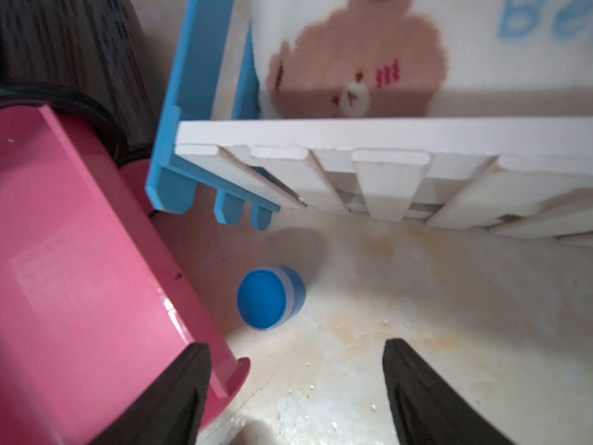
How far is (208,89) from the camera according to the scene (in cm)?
10.9

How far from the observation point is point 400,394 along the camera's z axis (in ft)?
0.29

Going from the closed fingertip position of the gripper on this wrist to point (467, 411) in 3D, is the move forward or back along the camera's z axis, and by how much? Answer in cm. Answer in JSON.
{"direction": "back", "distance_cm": 3.3}

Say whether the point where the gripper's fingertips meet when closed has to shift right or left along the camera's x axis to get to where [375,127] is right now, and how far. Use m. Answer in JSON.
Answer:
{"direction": "right", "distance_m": 0.022}

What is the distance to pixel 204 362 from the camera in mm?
93

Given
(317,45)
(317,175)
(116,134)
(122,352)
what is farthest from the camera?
(122,352)

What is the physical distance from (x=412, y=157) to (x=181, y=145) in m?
0.08

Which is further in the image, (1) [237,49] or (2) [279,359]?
(2) [279,359]

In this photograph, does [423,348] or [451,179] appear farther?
[423,348]

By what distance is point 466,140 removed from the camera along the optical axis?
6.1cm

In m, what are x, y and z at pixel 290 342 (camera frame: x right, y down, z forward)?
(-0.004, 0.075, 0.168)

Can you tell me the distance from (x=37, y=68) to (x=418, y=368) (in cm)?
19.2

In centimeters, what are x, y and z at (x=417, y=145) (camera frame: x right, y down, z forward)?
(3.1, -1.8, 6.5)

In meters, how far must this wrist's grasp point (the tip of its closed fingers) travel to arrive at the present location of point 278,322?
0.04

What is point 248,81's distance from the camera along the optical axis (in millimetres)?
133

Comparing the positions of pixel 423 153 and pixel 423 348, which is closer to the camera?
pixel 423 153

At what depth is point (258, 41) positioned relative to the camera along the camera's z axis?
0.13 metres

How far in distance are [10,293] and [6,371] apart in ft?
0.17

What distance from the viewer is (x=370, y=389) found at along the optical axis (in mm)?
150

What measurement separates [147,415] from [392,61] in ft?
0.43

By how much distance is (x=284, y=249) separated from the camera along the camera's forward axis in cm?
17.9

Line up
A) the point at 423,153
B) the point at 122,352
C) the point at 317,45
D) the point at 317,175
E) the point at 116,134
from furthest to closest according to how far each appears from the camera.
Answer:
1. the point at 122,352
2. the point at 116,134
3. the point at 317,45
4. the point at 317,175
5. the point at 423,153

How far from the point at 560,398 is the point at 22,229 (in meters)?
0.31

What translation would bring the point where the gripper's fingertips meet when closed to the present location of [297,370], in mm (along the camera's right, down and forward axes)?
(1, 41, 68)

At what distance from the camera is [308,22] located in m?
0.11

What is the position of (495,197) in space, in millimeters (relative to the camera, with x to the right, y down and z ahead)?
(64, -8, 81)

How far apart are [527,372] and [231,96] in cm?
19.8
